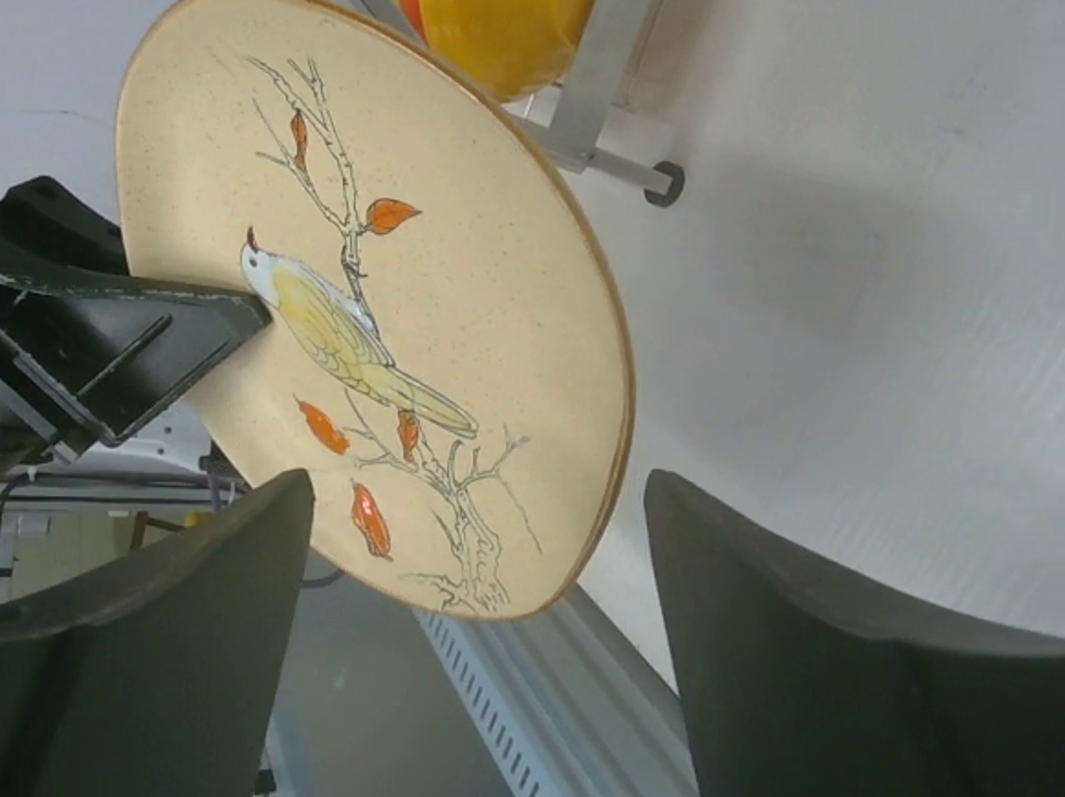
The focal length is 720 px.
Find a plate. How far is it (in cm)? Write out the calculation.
Location: (439, 367)
Edges: (134, 55), (604, 524)
Span in the image = √((604 - 134)² + (524 - 55)²) = 664 px
Physical span ≈ 18.4 cm
Depth = focal length · physical span / span in the image = 720 · 18.4 / 664 = 20.0 cm
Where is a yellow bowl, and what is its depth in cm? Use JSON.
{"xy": [505, 17], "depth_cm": 32.1}
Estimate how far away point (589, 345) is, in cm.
16.0
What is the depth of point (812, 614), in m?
0.078
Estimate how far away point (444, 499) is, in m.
0.227
